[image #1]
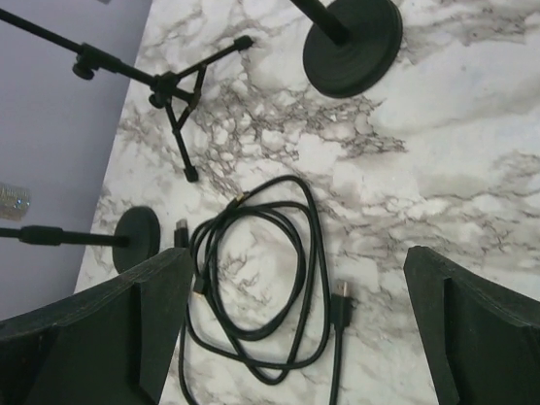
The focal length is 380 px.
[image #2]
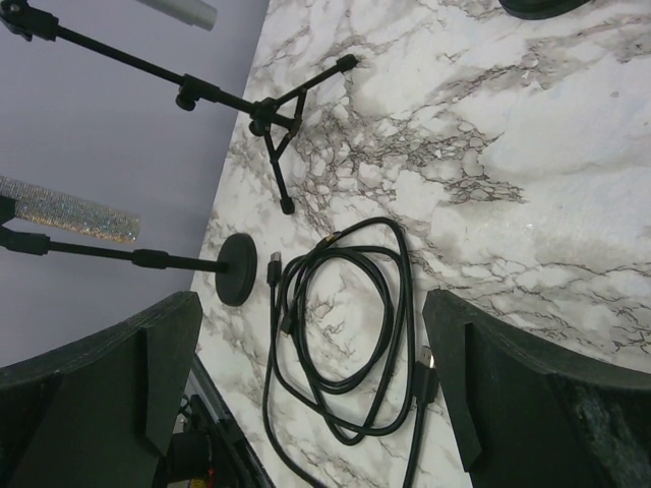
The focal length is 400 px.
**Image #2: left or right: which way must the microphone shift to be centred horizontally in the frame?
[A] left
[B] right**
B

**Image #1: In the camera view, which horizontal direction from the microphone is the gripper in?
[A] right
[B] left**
A

